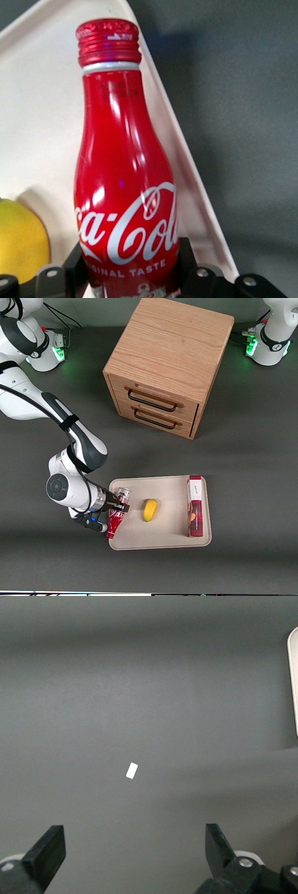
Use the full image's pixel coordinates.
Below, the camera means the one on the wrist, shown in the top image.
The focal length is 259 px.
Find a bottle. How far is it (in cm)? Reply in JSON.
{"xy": [121, 201], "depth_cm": 9.7}
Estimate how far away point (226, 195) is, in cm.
15.3
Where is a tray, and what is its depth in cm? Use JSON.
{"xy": [31, 114], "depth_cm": 18.2}
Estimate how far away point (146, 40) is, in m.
0.148
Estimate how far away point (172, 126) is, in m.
0.152
